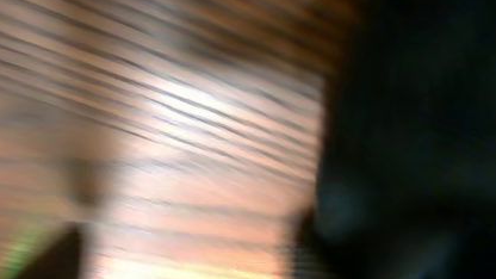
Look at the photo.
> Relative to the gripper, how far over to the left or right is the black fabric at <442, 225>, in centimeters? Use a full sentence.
The arm's lateral step to align the jaws with the black fabric at <442, 225> is 5.4 centimeters right.
